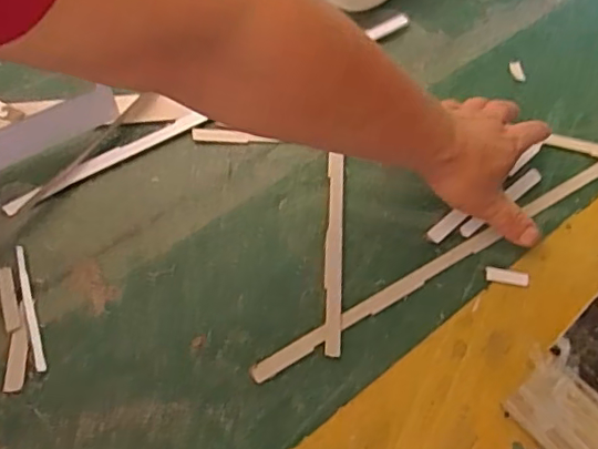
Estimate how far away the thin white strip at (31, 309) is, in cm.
43.5
